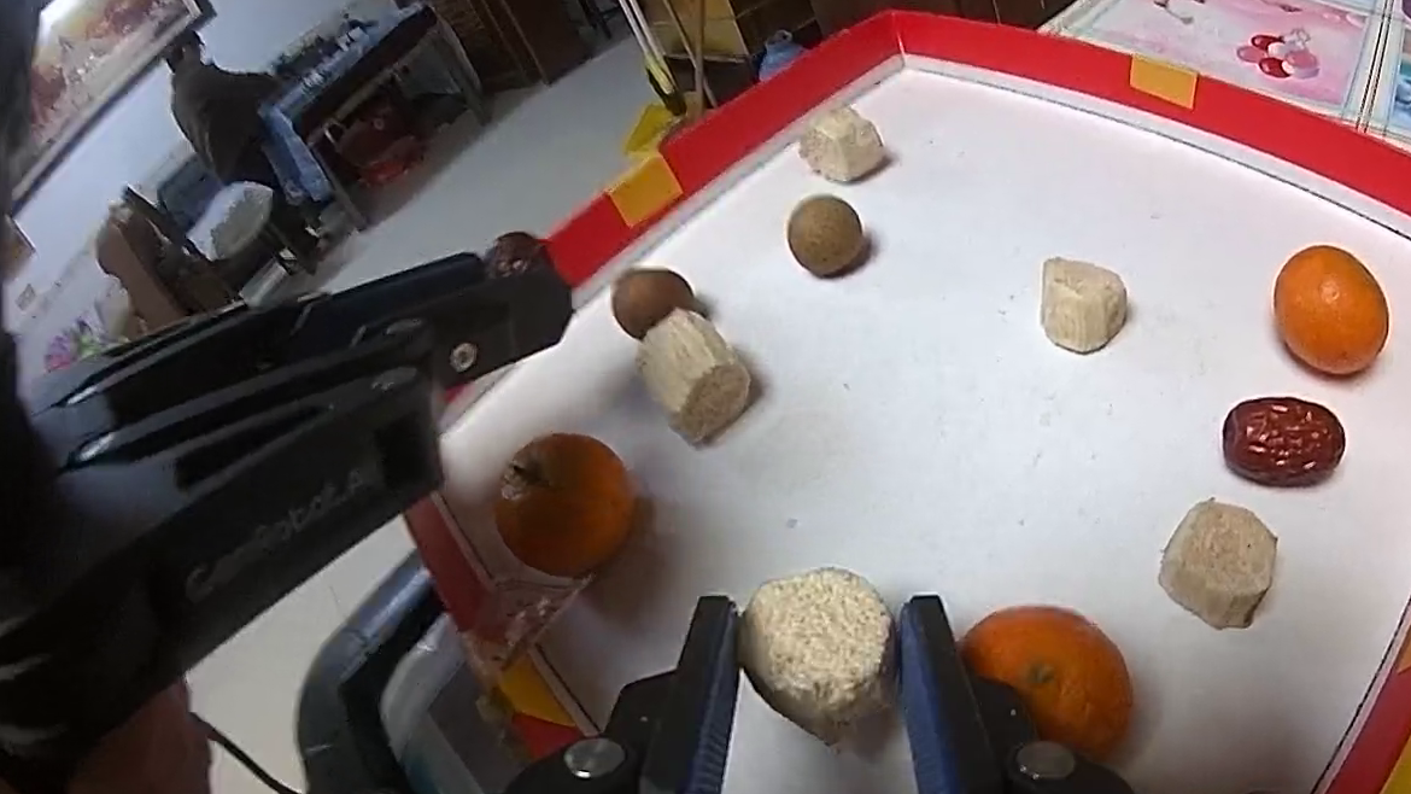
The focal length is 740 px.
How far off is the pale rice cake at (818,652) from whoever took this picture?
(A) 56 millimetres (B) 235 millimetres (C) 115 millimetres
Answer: (C) 115 millimetres
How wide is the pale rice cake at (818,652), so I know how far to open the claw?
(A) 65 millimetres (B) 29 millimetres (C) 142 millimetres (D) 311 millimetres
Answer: (B) 29 millimetres
